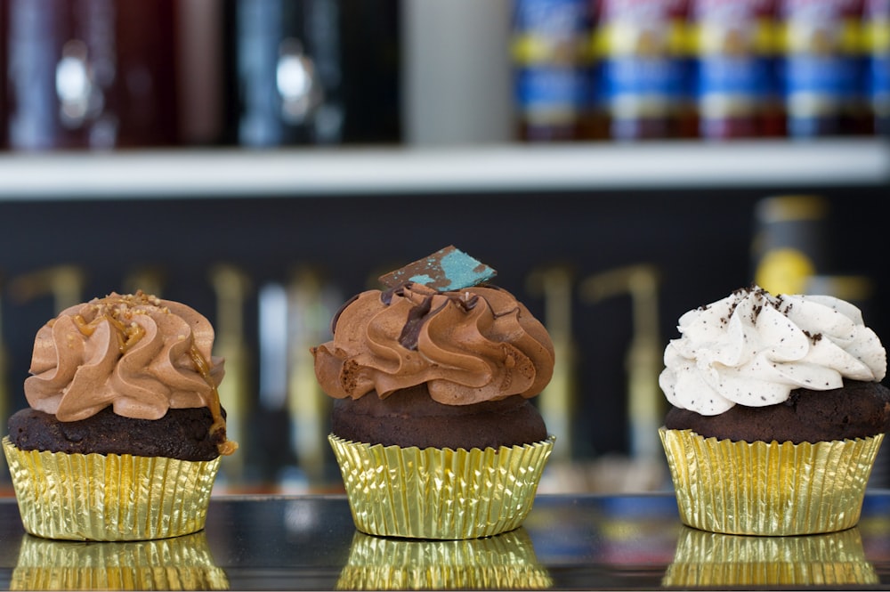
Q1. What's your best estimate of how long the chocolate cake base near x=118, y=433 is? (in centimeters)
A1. That's around 6.6 cm.

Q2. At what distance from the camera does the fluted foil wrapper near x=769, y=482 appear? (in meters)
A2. About 0.610 m from the camera.

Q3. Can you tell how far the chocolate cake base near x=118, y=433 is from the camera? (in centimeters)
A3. 59.4 cm from the camera.

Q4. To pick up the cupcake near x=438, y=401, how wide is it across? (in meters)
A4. Just about 0.066 m.

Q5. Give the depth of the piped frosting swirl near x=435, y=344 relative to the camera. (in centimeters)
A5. Looks like 59.6 cm.

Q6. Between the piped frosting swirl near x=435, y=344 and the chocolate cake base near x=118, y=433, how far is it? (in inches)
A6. Just about 4.0 in.

